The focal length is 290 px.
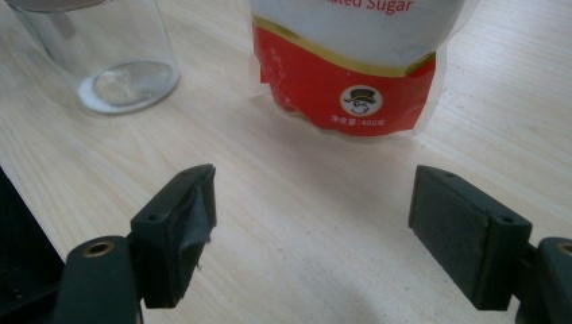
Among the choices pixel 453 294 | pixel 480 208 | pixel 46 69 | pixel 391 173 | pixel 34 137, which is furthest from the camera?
pixel 46 69

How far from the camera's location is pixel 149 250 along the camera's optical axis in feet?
0.211

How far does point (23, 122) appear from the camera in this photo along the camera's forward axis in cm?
21.6

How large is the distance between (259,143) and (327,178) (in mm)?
51

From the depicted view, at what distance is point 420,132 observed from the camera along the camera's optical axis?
19.6cm

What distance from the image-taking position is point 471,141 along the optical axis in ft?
0.626

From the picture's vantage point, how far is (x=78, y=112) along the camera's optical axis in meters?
0.221

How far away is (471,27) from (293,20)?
227 millimetres

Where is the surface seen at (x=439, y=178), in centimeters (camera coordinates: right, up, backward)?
(4.5, -0.5, -8.6)

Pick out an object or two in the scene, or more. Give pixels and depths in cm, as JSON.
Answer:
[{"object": "sugar pouch", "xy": [351, 61], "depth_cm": 14.2}]

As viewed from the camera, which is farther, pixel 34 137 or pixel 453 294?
pixel 34 137

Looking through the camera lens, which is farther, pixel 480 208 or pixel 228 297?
pixel 228 297

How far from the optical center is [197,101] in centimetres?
22.3

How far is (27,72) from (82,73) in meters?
0.117

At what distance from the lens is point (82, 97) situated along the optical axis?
0.209 metres

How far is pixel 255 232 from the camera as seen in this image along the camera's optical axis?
0.156 m

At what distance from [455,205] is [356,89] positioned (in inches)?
3.57

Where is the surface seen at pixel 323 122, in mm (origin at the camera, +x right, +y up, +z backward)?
(24, 25, -184)
